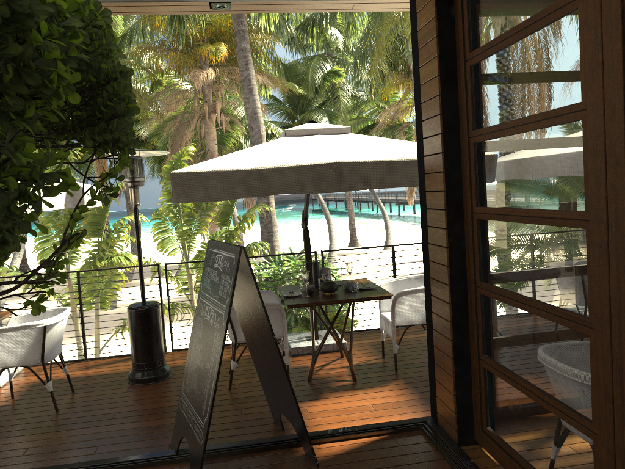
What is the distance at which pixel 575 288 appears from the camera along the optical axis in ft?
7.73

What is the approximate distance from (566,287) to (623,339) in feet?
1.31

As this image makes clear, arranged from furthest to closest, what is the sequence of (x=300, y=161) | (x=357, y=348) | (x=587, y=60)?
(x=357, y=348)
(x=300, y=161)
(x=587, y=60)

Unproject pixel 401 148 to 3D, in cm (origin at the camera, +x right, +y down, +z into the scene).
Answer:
(70, -60, 425)

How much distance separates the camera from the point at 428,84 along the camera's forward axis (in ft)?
11.3

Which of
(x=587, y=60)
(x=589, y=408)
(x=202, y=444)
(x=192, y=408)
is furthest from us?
(x=192, y=408)

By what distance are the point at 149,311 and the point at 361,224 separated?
184ft

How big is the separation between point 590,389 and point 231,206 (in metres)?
9.10

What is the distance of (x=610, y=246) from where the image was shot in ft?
6.83

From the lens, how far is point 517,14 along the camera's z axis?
2.64 meters

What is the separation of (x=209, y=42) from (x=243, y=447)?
55.9 feet

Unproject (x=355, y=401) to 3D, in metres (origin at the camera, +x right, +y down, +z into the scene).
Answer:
(0.34, 1.40, 4.29)

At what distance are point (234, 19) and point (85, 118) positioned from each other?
11.7m

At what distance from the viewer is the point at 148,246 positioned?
163ft

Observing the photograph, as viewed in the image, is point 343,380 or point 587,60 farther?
point 343,380

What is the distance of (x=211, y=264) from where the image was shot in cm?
357

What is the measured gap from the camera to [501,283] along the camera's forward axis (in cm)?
301

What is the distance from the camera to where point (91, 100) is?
1.15 metres

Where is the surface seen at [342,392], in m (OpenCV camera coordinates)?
(0.25, 1.40, 4.50)

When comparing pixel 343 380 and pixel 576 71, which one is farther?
pixel 343 380

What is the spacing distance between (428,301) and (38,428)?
3119mm

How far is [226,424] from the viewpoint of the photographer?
158 inches
